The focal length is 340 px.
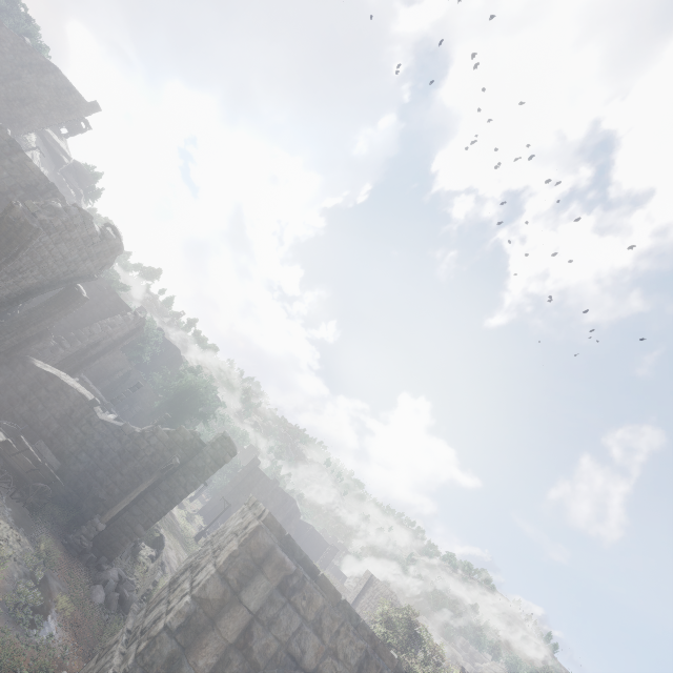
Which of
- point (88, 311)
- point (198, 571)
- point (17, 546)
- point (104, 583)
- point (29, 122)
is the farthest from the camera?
point (29, 122)

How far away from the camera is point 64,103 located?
44906 mm

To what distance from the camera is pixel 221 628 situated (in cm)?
688

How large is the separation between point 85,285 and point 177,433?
609 inches

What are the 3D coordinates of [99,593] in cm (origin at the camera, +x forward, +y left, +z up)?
(1231, 868, -941)

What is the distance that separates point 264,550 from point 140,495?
1144 centimetres

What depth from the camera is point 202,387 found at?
4688 cm

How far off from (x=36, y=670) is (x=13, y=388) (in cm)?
1109

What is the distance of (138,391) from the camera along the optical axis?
4169cm

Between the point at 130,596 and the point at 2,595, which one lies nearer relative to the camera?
the point at 2,595

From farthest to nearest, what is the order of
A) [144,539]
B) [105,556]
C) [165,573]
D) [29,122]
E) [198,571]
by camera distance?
[29,122], [144,539], [165,573], [105,556], [198,571]

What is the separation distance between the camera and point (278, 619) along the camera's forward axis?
7.50 meters

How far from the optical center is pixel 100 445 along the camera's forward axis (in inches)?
612

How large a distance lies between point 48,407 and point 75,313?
38.8 feet

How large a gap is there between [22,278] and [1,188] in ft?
27.7

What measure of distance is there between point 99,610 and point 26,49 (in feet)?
200

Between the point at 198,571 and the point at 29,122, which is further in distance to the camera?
the point at 29,122

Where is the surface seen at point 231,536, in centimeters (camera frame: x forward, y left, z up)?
(839, 261, -500)

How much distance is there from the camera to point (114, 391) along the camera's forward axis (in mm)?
40469

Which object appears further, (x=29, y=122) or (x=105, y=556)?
(x=29, y=122)

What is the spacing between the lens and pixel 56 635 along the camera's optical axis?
9.18 metres

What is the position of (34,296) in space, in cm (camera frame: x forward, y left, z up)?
(1215, 1091, 146)

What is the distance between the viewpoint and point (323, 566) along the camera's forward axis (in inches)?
2170
